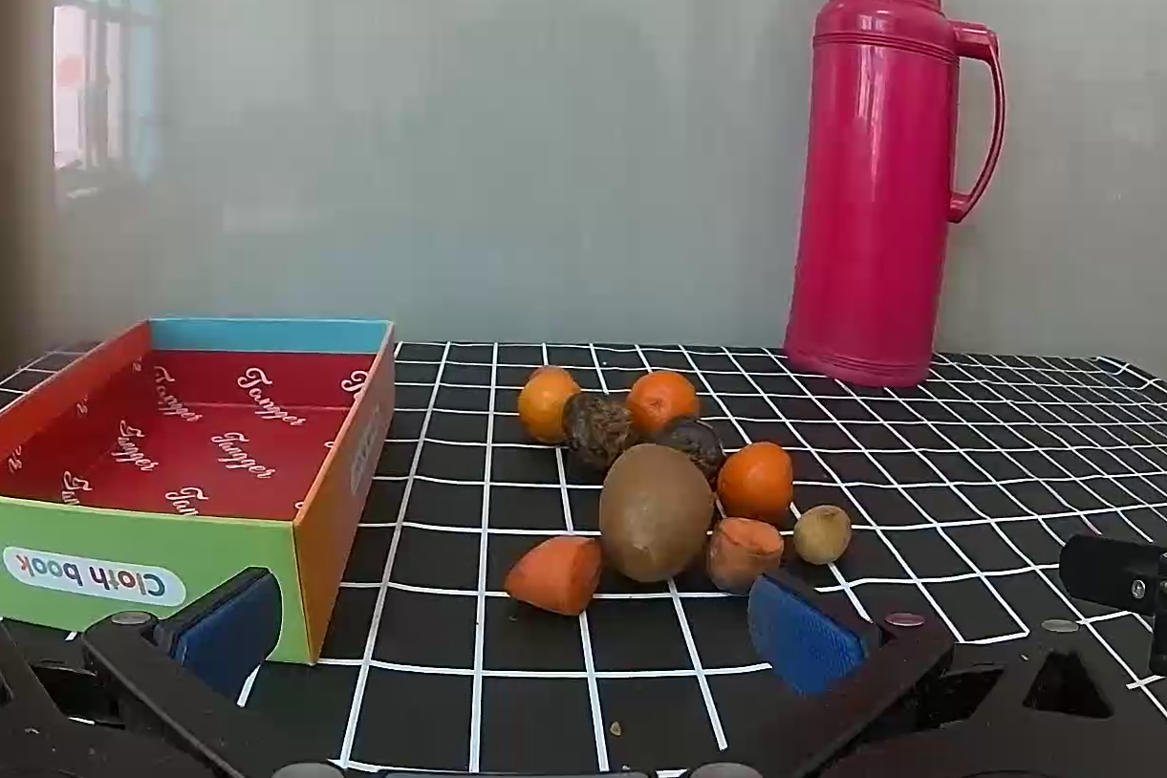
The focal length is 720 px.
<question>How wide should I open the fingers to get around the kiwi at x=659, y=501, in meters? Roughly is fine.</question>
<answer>0.05 m</answer>
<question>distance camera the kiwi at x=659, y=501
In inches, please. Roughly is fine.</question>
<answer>11 in</answer>
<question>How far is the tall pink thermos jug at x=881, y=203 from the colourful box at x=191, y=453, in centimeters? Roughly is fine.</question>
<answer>52 cm</answer>
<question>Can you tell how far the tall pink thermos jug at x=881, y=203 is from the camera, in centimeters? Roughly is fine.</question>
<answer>49 cm</answer>
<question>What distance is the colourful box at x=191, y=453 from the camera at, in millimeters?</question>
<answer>371 mm</answer>
